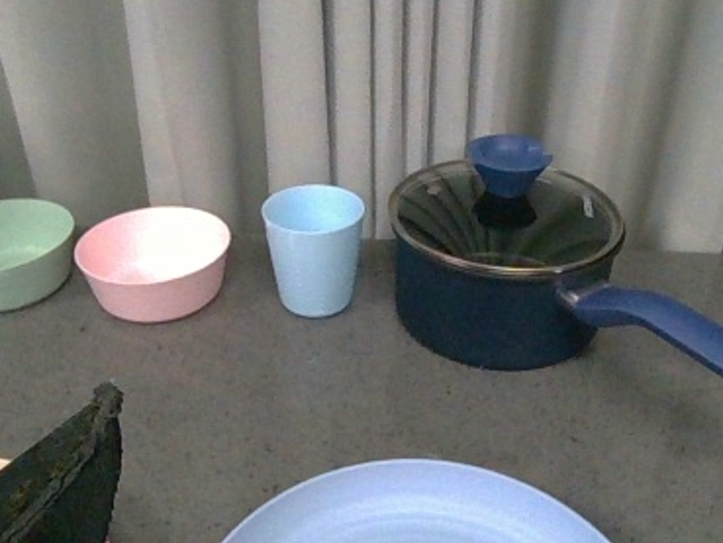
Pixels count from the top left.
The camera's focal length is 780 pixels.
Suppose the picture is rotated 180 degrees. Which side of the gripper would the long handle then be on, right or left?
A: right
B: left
B
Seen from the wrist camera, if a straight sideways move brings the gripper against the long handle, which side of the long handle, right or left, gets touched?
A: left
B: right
A
